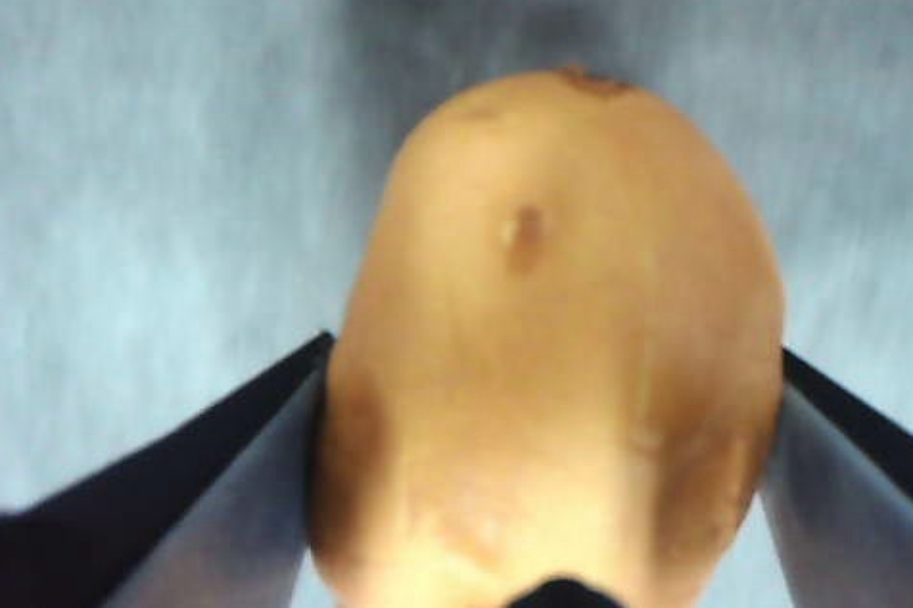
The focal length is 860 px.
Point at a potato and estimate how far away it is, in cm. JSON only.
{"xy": [557, 361], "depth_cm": 8.8}
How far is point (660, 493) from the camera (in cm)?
9.0
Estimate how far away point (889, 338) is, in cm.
15.5
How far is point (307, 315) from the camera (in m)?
0.15
